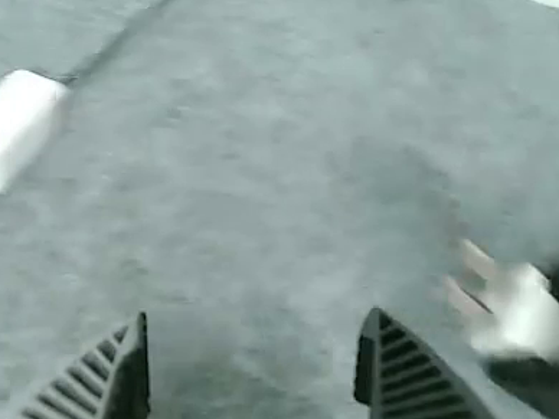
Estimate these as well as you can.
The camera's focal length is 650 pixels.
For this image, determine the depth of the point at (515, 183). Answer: Maybe 28.8 centimeters.
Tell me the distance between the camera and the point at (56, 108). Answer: Its depth is about 22.3 centimeters.
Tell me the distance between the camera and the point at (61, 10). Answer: 25.8 centimeters, roughly.
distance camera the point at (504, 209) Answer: It's about 28.1 centimeters away.
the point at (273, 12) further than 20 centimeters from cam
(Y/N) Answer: Y
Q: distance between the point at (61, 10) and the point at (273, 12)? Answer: The distance is about 8.7 centimeters.
